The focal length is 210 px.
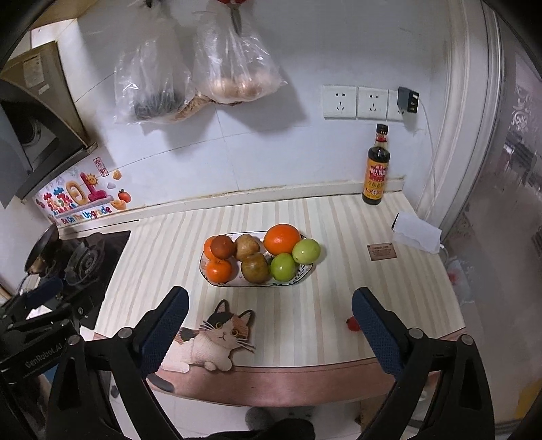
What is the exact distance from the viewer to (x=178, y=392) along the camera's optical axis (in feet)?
1.001

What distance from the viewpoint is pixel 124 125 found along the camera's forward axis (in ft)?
1.436

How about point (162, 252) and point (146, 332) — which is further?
point (162, 252)

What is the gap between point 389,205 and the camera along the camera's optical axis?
22.53 inches

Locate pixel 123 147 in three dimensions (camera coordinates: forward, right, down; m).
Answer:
(0.490, -0.452, -0.253)

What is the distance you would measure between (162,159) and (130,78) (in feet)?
0.979

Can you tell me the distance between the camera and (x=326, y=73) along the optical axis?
36.9cm

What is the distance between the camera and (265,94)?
34.6cm

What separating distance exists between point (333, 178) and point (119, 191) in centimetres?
74.8

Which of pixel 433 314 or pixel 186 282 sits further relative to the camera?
pixel 186 282

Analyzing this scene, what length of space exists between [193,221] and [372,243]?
535 millimetres

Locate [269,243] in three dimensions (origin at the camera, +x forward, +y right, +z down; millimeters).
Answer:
(461, -3, 30)

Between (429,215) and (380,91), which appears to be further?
(429,215)

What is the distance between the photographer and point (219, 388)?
12.31 inches

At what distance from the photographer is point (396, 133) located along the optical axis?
1.540ft

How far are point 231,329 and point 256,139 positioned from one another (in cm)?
46.2

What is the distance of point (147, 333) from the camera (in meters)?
0.068

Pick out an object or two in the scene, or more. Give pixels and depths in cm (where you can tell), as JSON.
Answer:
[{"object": "sauce bottle", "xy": [376, 169], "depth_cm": 49.2}, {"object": "tissue pack", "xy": [415, 232], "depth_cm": 46.7}, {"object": "small card", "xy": [382, 251], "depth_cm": 47.2}, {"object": "cat-shaped mat", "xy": [213, 342], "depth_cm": 38.2}, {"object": "small red fruit", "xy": [352, 323]}, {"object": "patterned oval bowl", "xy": [307, 271], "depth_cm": 43.8}]
